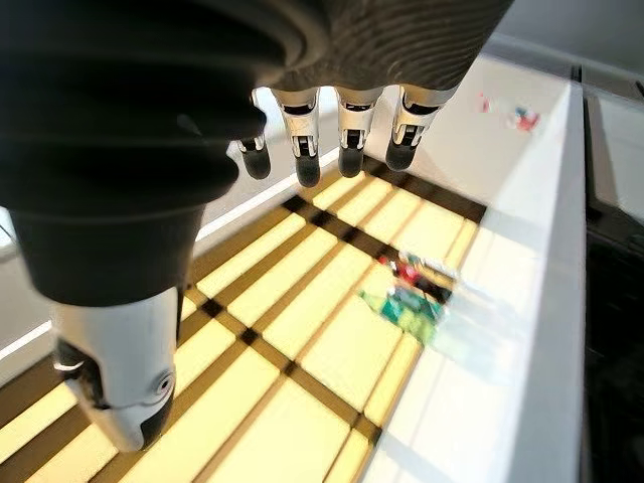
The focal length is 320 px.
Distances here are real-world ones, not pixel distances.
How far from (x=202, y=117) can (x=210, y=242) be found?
38.91 inches

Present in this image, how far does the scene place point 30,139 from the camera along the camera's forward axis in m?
0.050

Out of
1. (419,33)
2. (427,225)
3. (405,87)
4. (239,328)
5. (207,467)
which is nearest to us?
(419,33)

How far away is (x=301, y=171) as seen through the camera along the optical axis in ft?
0.605

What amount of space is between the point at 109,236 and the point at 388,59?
0.079 meters

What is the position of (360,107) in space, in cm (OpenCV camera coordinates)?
(2.3, -6.5, 13.7)

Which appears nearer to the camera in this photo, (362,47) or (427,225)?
(362,47)

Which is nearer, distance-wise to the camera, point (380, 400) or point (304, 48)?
point (304, 48)

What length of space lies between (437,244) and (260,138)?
105.2 cm

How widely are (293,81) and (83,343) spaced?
0.088 meters

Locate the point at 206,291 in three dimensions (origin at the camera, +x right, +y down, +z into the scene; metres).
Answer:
(-0.286, 0.095, 0.908)

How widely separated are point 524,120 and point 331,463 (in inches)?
44.17

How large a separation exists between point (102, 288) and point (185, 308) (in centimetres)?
86.6

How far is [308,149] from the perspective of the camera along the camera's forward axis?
170mm

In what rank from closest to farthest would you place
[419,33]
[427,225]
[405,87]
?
[419,33]
[405,87]
[427,225]

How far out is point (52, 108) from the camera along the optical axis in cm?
4.8

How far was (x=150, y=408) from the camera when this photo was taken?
0.081 metres

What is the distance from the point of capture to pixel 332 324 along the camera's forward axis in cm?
85.6

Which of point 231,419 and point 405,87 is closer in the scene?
point 405,87

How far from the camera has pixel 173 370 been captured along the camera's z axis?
0.280 ft

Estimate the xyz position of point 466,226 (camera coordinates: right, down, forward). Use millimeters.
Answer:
(588, -115, 1175)

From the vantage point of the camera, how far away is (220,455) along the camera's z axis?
63.5cm

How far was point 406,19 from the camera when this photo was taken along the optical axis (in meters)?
0.072
